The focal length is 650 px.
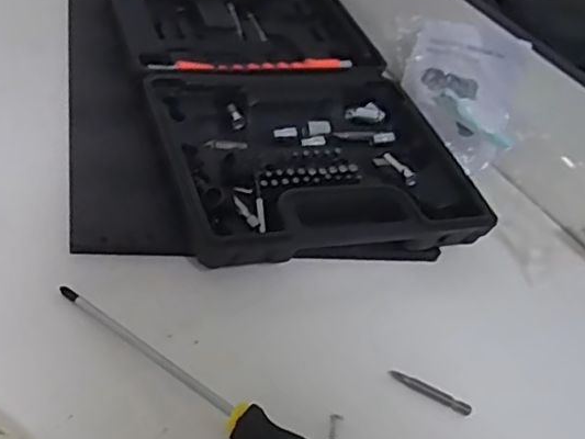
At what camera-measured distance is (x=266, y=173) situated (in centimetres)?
41.7

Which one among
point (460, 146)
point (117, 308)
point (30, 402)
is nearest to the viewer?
point (30, 402)

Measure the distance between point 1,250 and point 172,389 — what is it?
0.13 meters

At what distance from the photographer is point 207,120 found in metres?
0.46

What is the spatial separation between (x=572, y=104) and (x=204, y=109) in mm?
261

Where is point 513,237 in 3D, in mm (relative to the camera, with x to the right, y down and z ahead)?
(156, 14, 495)

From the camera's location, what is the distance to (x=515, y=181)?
534mm

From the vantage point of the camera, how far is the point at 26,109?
0.45 meters

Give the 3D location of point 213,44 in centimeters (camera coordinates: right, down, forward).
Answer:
(-6.8, -14.5, 54.3)

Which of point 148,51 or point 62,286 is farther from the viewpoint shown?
point 148,51

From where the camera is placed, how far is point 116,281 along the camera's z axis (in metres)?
0.36

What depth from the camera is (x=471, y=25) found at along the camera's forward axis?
549 millimetres

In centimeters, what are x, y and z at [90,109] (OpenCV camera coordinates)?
(-14.6, -8.0, 45.6)

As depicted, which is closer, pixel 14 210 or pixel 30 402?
pixel 30 402

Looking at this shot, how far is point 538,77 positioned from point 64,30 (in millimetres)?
369

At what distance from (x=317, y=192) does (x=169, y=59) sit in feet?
0.56

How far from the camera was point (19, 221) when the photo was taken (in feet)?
1.24

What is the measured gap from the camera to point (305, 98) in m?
0.49

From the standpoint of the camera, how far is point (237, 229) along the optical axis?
389 mm

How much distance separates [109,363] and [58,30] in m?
0.32

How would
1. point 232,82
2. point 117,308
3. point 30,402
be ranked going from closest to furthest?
point 30,402 → point 117,308 → point 232,82

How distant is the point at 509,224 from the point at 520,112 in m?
0.09
